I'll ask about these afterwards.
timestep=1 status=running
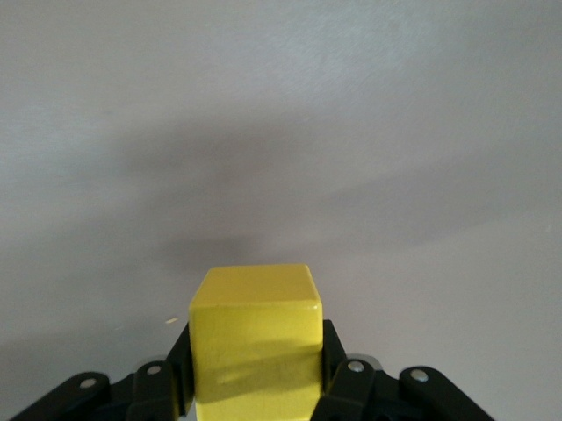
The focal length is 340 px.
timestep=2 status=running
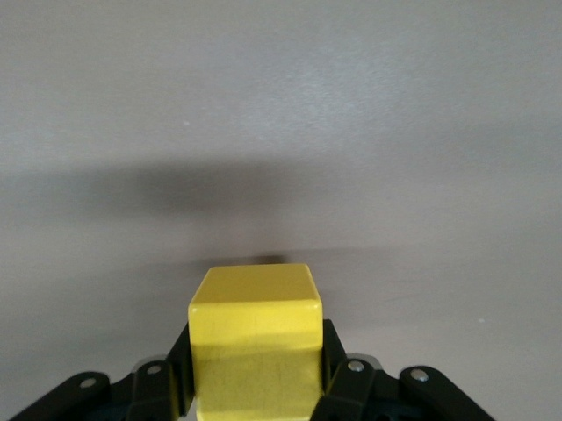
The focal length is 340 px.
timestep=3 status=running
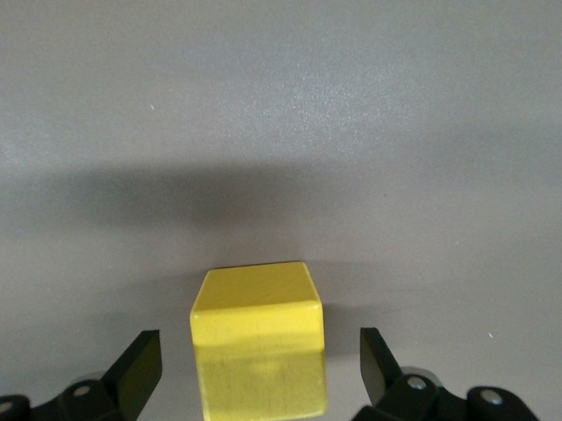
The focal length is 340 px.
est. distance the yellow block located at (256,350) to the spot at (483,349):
0.137 m.
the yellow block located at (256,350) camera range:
0.125 m.
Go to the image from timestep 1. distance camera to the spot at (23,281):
0.269 m.
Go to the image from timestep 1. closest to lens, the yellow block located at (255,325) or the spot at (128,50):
The yellow block located at (255,325).
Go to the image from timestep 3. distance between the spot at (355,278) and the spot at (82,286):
0.136 m.
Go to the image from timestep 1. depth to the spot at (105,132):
0.234 m.
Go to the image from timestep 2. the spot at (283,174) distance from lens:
0.185 m.
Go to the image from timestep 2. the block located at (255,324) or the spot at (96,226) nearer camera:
The block located at (255,324).
